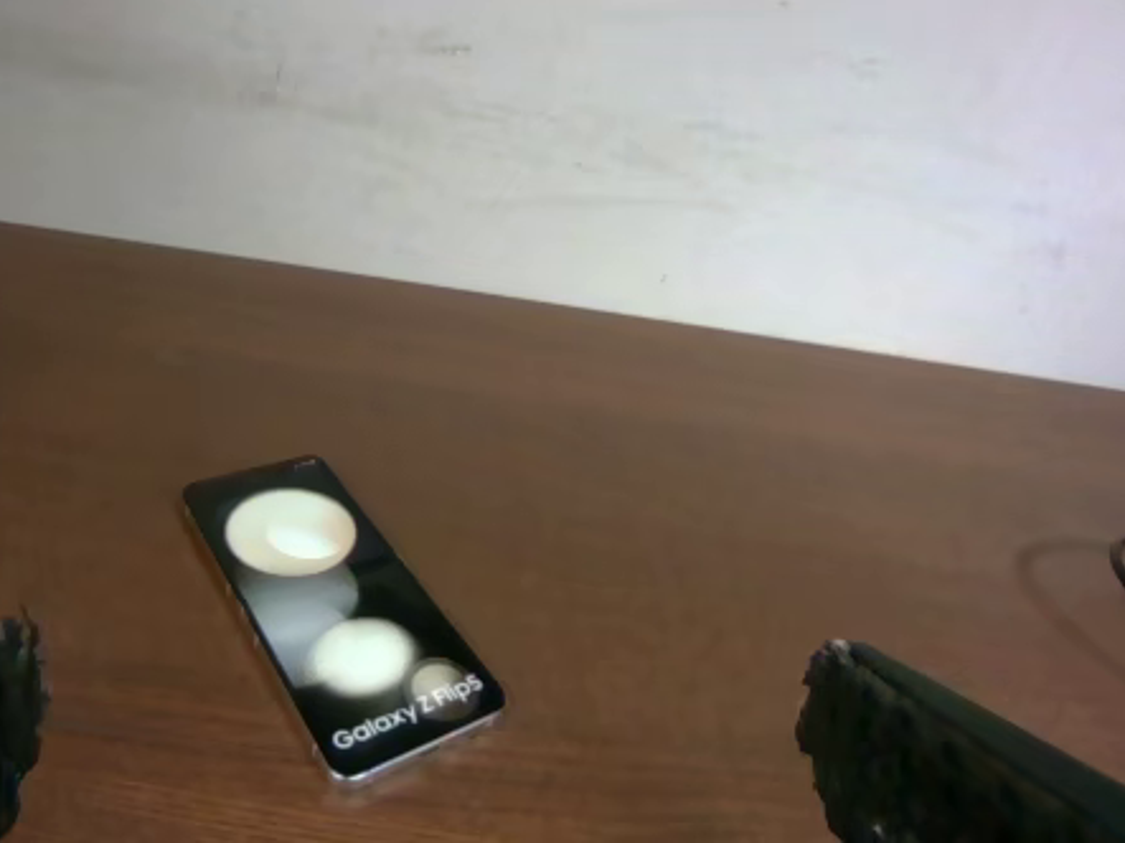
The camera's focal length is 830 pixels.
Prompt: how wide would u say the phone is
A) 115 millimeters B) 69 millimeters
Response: B) 69 millimeters

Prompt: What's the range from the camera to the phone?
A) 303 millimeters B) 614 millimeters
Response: A) 303 millimeters

